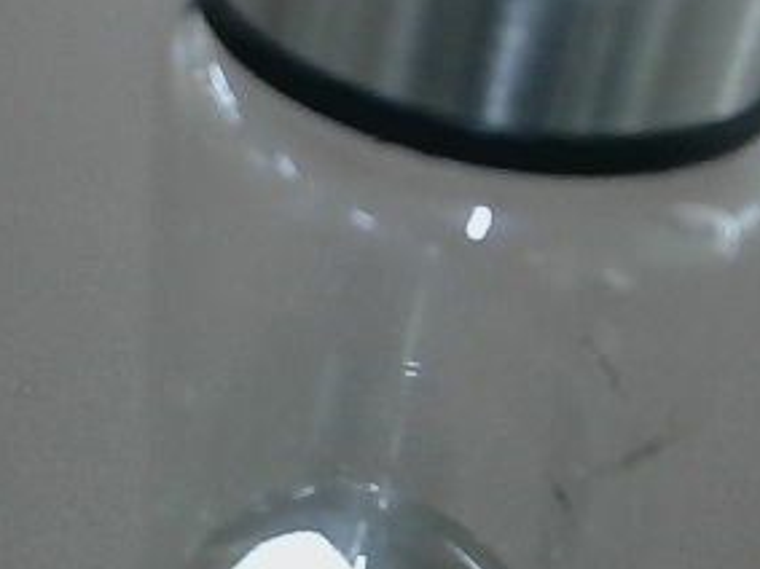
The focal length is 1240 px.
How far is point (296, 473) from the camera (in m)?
0.253
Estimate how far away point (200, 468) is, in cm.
25.2
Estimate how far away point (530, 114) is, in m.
0.086
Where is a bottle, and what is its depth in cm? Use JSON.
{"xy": [479, 159], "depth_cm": 8.8}
